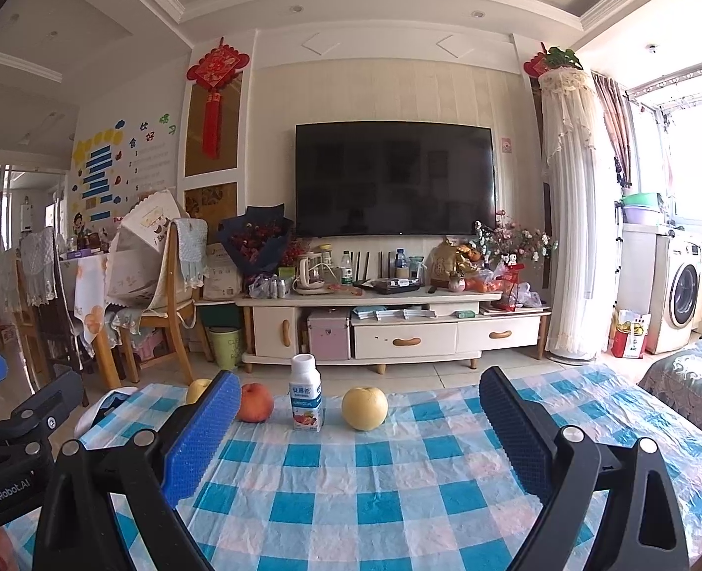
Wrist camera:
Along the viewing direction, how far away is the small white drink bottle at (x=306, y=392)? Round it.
Looks like 19 in.
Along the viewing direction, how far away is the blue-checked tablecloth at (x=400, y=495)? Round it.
Looks like 13 in.
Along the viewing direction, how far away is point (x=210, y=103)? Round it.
Looks like 66 in.
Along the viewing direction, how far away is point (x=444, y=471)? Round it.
Looks like 14 in.
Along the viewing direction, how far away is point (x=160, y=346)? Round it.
Looks like 74 in.
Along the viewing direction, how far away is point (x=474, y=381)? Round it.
Looks like 57 in.
